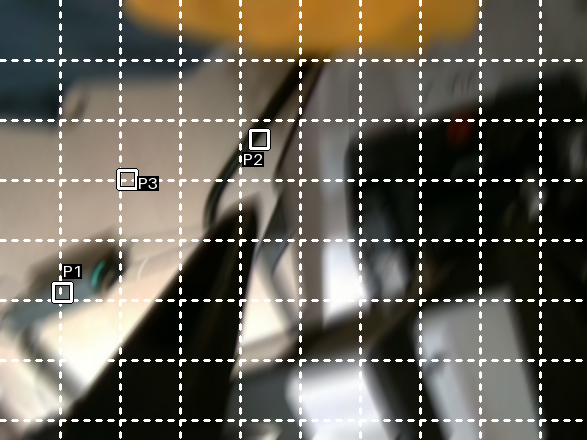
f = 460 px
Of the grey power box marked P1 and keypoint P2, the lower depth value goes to keypoint P2.
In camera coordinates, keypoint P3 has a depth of 954mm.
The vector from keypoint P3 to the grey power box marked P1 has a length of 288mm.
